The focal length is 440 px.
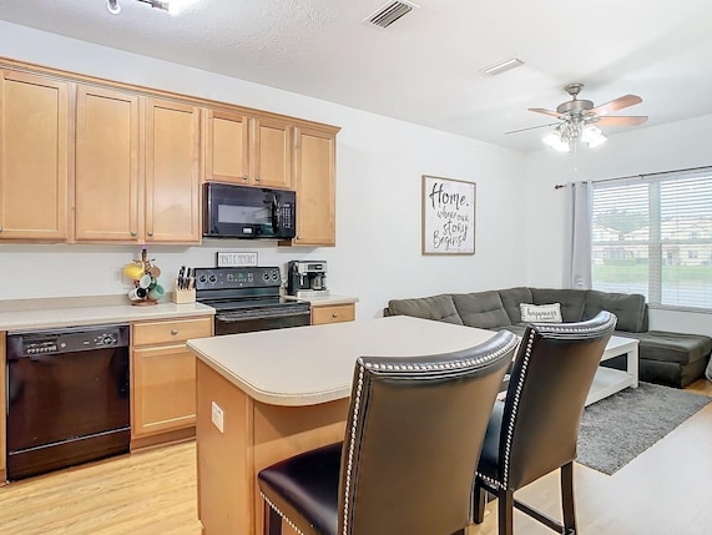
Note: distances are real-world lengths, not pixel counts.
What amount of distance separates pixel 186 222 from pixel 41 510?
5.86 feet

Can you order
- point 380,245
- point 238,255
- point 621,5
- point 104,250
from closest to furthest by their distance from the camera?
point 621,5 < point 104,250 < point 238,255 < point 380,245

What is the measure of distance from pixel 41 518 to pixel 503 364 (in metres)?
2.34

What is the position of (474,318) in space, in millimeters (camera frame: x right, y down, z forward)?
(1325, 569, 4877)

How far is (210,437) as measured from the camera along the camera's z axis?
1.65 meters

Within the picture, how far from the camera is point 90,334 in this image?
252cm

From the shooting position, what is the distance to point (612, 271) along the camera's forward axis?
5.29 m

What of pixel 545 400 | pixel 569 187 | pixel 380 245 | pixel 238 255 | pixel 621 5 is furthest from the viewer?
pixel 569 187

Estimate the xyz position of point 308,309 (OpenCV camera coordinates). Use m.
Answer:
(-0.36, 0.32, 3.34)

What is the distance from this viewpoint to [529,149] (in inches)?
232

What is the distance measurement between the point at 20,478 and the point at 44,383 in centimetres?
53

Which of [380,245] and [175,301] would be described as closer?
[175,301]

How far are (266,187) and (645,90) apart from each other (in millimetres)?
3340

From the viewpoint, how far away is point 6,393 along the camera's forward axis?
233 centimetres

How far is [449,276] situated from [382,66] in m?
2.73

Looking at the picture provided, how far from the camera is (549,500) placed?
89.6 inches

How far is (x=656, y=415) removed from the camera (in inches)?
133

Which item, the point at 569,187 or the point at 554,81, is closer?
the point at 554,81

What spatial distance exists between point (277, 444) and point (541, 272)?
542 cm

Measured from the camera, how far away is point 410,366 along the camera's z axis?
91cm

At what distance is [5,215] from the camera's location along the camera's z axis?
246cm

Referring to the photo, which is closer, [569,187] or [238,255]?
[238,255]

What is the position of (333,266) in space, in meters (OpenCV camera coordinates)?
(-0.21, -0.01, 4.15)
